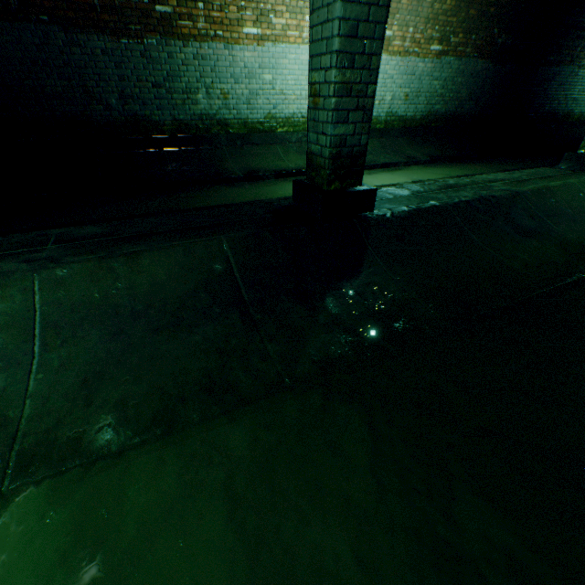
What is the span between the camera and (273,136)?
6977mm

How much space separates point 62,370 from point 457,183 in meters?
4.68

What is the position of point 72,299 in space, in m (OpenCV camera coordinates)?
(-1.43, 0.04, 1.90)

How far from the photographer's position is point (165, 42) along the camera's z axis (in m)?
5.41

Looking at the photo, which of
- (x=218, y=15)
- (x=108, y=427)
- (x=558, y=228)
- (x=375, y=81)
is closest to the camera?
(x=108, y=427)

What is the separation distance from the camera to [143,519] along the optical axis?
1.21 m

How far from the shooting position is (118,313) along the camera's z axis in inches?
75.0

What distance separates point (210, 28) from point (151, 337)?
652 centimetres

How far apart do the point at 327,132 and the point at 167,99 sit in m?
5.03

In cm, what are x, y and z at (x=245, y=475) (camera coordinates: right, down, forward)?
(-22, 85, 135)

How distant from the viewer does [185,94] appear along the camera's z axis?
5.94 metres

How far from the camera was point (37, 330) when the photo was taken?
1.75 metres

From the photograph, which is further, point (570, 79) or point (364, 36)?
point (570, 79)

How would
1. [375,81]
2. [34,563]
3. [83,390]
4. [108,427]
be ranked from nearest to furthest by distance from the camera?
[34,563], [108,427], [83,390], [375,81]

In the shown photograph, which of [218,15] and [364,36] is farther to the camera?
[218,15]

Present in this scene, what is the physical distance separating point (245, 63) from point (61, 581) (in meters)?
7.68

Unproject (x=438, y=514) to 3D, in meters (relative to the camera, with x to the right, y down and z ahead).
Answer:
(0.62, 0.94, 1.23)

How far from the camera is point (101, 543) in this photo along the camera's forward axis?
114 centimetres

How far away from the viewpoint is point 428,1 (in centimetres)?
683

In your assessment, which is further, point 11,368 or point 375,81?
point 375,81

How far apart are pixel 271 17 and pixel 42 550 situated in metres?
8.05

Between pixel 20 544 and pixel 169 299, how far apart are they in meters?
1.30

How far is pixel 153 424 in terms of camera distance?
1420mm
